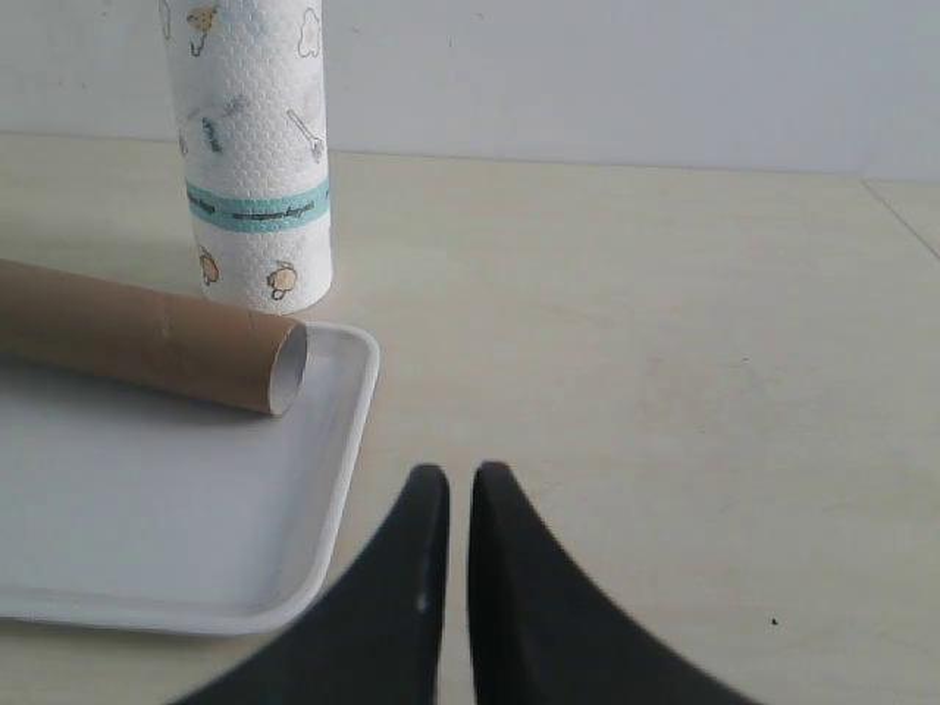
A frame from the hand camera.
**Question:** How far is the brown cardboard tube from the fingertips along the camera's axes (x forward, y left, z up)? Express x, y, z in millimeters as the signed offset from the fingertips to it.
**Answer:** 231, 115, 15

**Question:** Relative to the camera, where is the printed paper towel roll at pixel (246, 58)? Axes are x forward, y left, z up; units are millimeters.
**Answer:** 363, 111, 132

